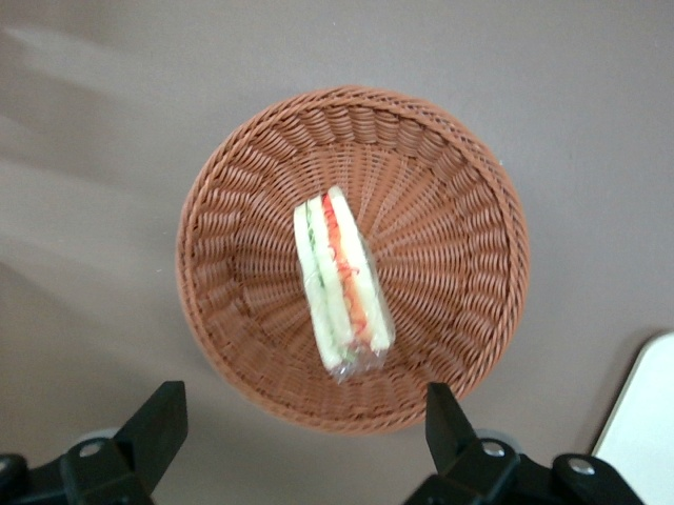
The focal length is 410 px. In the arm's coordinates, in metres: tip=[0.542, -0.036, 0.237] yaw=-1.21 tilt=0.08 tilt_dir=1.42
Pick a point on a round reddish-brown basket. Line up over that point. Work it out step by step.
Round reddish-brown basket: pixel (434, 202)
Going straight down, the gripper lands at: (333, 312)
Error right in the picture ≈ 0.083 m
Error up in the picture ≈ 0.076 m
Picture right, in the arm's axes = (cos(yaw), sin(yaw)) = (cos(-1.21), sin(-1.21)) = (0.353, -0.936)
Picture up, in the arm's axes = (-sin(yaw), cos(yaw)) = (0.936, 0.353)
Move = error right × picture right + error up × picture up = 0.083 × (0.353, -0.936) + 0.076 × (0.936, 0.353) = (0.100, -0.051) m
New position = tip + move = (0.542, -0.036) + (0.100, -0.051) = (0.642, -0.087) m
Distance to move = √(0.100² + (-0.051)²) = 0.112 m
Lined up to begin with (within 0.02 m)? 0.112 ≥ 0.02, so no
